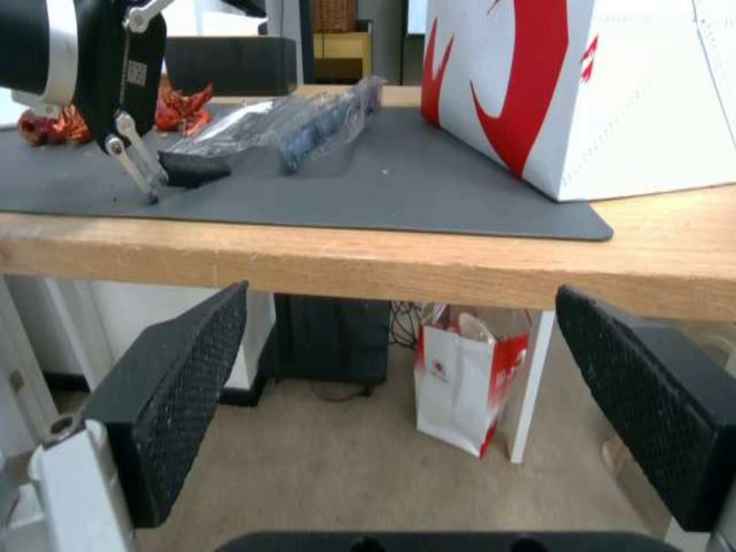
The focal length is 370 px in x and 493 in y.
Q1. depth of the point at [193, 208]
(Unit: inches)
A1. 11.0

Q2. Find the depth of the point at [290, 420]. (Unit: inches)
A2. 47.9

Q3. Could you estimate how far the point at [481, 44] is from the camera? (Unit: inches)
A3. 13.4

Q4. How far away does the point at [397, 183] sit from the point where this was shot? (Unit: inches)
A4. 12.6

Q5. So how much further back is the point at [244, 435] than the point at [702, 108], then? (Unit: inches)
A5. 34.7

